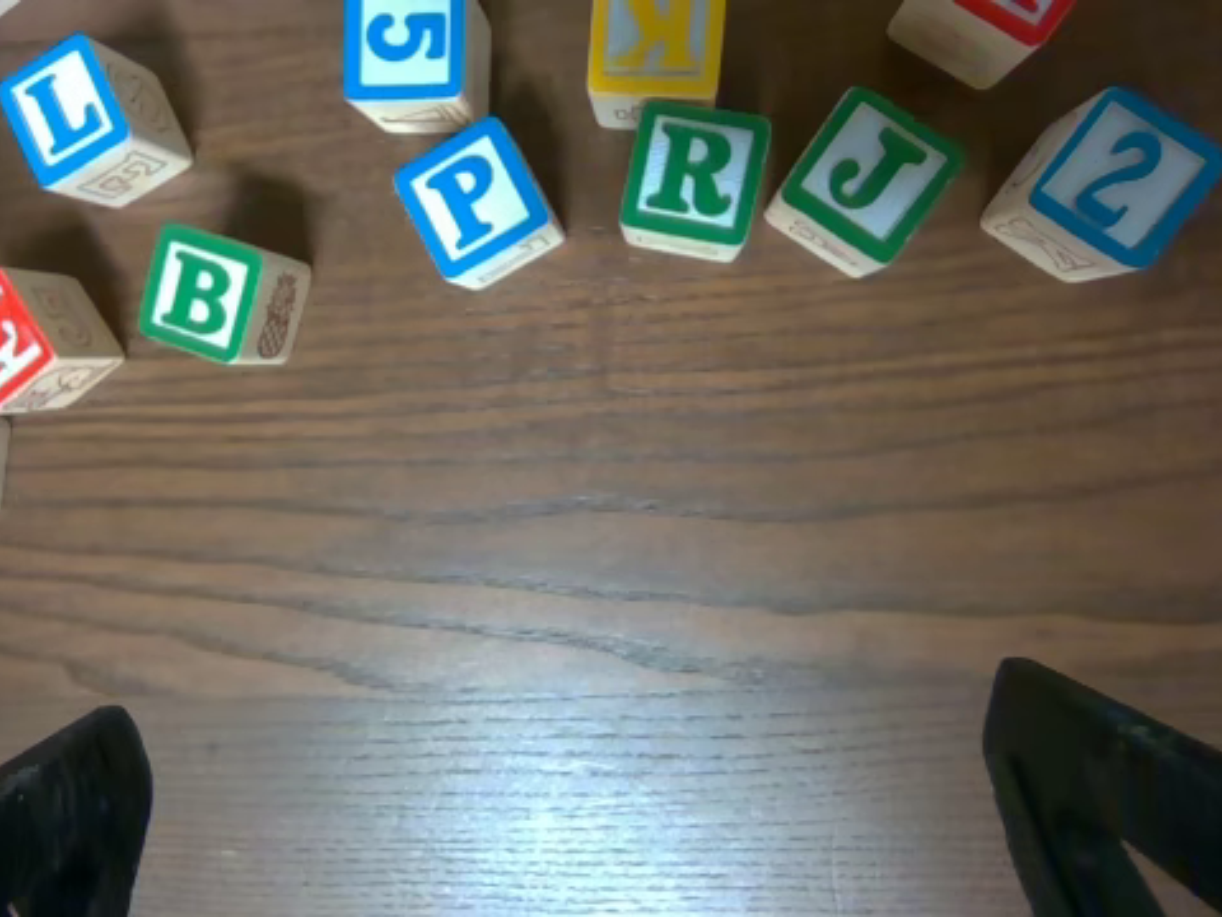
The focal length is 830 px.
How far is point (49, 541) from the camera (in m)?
0.261
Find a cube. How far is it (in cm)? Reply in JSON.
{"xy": [1116, 177], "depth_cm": 17.6}
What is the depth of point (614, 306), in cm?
22.5
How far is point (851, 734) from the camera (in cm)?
22.8
